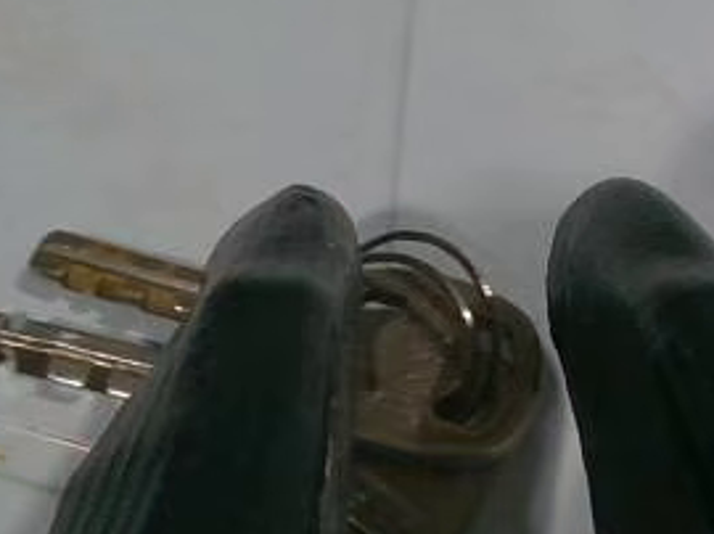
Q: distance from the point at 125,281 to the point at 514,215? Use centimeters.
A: About 4.2 cm
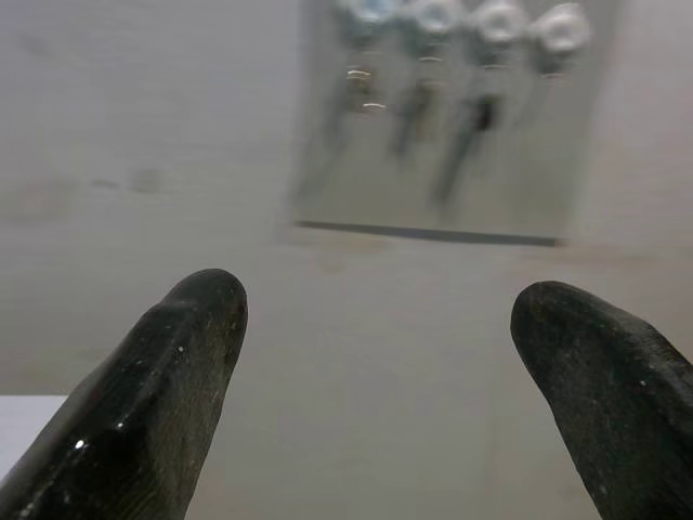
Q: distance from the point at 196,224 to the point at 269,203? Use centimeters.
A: About 7.8 cm
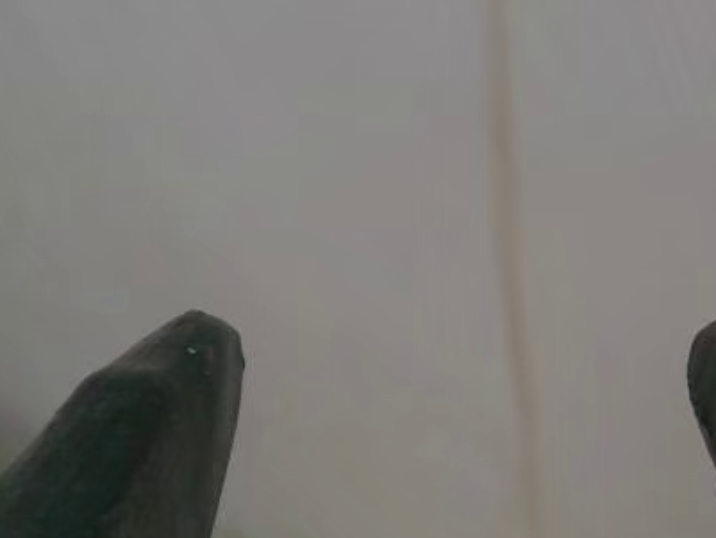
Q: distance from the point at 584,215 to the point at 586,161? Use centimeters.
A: About 1.8 cm
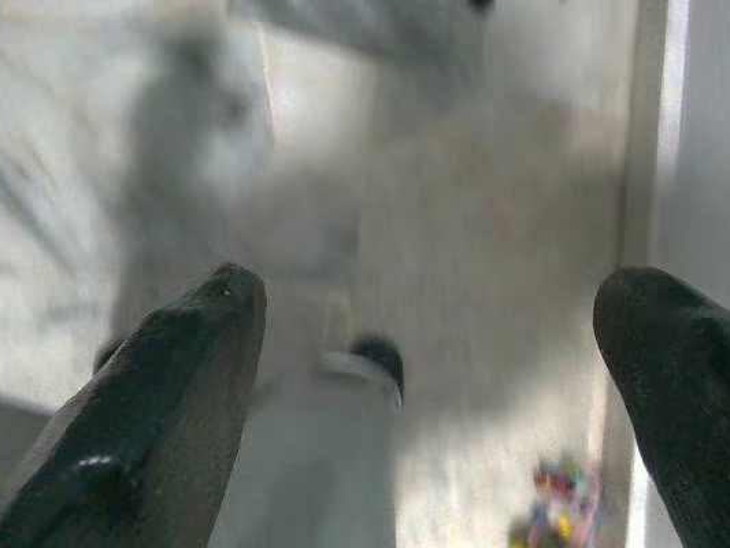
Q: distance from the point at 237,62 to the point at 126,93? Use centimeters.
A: About 13.2 cm
